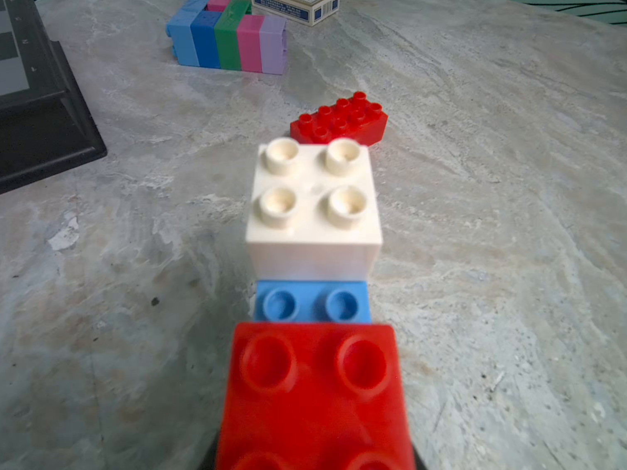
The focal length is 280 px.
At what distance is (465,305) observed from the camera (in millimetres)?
143

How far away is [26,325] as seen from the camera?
0.13 m

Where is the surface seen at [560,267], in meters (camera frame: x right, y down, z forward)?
(0.140, 0.017, 0.162)

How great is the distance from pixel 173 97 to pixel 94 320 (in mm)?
179

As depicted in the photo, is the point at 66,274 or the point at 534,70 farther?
the point at 534,70

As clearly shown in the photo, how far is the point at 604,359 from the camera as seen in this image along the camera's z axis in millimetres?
135

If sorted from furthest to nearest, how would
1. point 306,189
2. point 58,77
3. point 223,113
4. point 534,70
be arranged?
point 534,70 > point 223,113 > point 58,77 > point 306,189

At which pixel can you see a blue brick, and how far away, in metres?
[313,301], 0.074 metres

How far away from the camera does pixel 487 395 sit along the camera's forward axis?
0.12 meters

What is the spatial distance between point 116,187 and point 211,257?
8.5 cm

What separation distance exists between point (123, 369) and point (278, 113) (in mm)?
190

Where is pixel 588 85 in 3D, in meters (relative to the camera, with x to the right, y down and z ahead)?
(0.264, -0.135, 0.275)

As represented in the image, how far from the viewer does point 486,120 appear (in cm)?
23.0

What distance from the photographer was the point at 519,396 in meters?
0.12

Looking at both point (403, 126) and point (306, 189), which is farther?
point (403, 126)

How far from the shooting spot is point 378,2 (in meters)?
0.37

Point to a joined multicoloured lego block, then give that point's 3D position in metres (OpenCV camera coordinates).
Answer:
[228, 41], at (-0.075, -0.158, 0.241)

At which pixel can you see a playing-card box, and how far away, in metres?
(296,1), 0.316 metres

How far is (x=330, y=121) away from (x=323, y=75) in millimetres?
96

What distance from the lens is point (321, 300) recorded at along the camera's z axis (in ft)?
0.24
